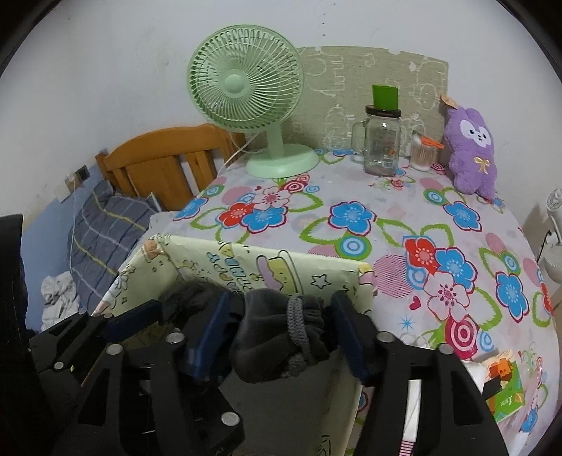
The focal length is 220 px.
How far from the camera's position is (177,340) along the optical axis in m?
0.07

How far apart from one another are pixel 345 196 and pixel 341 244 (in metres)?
0.12

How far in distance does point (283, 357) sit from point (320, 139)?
549 mm

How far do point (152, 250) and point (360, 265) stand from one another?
177mm

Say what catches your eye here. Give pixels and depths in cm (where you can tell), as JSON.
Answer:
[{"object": "purple plush", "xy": [471, 154]}, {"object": "floral-covered table", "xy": [351, 218], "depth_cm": 31.4}, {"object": "cord", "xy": [298, 327]}, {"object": "box", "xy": [281, 256], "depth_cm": 14.7}, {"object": "green desk fan", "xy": [246, 84], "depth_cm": 27.8}, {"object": "glass jar mug", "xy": [381, 140]}]

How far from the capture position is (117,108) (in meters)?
0.61

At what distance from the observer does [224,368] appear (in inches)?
3.89

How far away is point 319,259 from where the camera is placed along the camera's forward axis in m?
0.14

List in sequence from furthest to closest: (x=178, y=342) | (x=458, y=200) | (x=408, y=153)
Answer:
(x=408, y=153) → (x=458, y=200) → (x=178, y=342)

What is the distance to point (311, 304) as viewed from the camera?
0.12m

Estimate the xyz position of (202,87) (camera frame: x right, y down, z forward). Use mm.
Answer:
(-138, -274, 299)

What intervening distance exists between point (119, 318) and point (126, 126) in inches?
37.72

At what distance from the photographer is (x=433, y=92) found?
1.050ft

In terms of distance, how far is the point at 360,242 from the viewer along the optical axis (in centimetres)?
27.4

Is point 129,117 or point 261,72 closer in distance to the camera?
point 261,72

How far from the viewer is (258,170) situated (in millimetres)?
455

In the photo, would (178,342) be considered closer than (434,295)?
Yes

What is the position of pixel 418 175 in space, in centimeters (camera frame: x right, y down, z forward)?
(30.4, -14.3, 38.8)
